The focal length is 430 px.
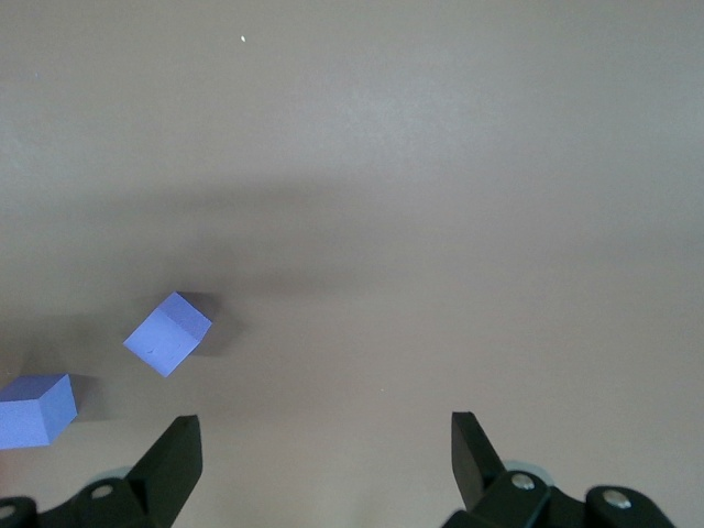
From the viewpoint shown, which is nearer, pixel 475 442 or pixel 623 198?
pixel 475 442

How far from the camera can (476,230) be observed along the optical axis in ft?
1.72

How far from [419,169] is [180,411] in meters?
0.43

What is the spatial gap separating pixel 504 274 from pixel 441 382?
166mm

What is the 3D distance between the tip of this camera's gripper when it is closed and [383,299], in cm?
37.7

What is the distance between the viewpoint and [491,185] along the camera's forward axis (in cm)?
51.1

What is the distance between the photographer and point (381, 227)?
514mm

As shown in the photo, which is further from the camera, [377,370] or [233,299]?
[377,370]

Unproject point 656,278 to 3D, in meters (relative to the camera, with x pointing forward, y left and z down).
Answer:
(0.558, -0.399, 0.017)

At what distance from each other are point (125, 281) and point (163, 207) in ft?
0.34

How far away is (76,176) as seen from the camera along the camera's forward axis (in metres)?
0.47

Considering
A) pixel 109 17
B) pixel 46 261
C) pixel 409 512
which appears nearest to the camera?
pixel 109 17

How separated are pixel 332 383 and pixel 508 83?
425 mm

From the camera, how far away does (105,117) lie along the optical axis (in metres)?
0.46

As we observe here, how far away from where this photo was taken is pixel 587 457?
62.2 centimetres

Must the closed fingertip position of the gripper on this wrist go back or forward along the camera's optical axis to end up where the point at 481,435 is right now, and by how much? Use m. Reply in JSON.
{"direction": "back", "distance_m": 0.035}

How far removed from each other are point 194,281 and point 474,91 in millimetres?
397

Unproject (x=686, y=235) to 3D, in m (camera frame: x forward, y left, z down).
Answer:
(0.545, -0.430, -0.039)

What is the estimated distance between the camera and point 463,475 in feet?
0.43

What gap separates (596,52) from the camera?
48.2 cm

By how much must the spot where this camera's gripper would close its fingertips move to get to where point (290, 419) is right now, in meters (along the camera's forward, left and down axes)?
(0.407, 0.075, 0.147)

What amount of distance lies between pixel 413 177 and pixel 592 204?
23.0 cm

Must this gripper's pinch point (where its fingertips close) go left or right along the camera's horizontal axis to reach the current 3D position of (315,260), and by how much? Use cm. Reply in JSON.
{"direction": "left", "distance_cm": 3.7}

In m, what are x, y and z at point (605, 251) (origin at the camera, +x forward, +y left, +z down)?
(0.543, -0.322, -0.019)

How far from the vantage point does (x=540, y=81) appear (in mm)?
486

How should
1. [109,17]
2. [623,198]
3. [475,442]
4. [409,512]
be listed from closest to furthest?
[475,442], [109,17], [623,198], [409,512]

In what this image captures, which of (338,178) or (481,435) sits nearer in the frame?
(481,435)
